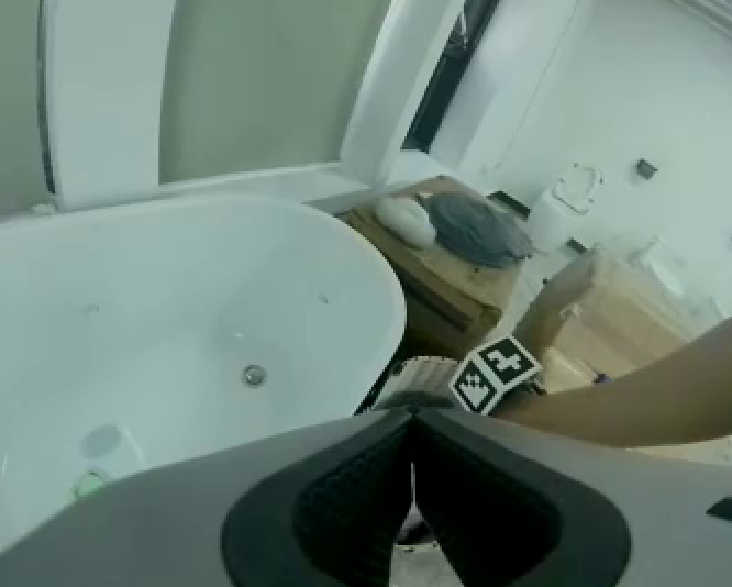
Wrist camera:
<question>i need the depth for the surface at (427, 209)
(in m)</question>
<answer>1.012 m</answer>
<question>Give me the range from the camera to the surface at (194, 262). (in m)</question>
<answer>0.814 m</answer>
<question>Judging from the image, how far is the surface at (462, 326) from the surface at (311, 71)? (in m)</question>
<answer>0.920 m</answer>
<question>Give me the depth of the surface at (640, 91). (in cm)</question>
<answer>204.8 cm</answer>
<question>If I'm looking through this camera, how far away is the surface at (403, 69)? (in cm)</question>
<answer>104.4 cm</answer>
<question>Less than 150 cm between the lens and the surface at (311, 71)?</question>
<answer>yep</answer>
